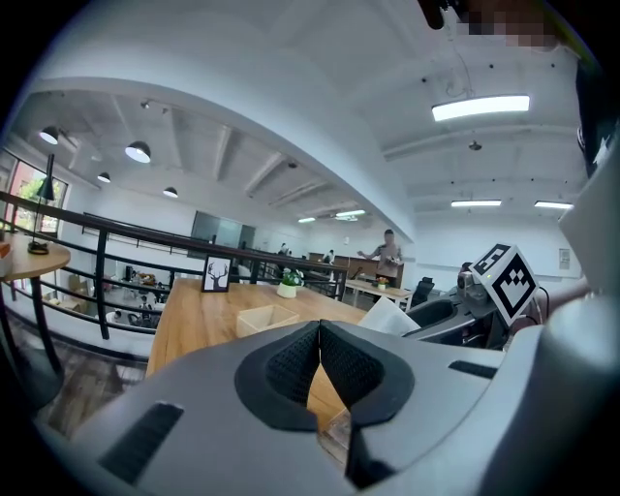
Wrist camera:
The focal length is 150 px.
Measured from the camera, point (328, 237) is 639 centimetres away.
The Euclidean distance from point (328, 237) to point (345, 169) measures 454 centimetres.
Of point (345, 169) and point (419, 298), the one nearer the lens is point (345, 169).
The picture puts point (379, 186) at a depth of 260 centimetres.
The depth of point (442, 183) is 303 centimetres.
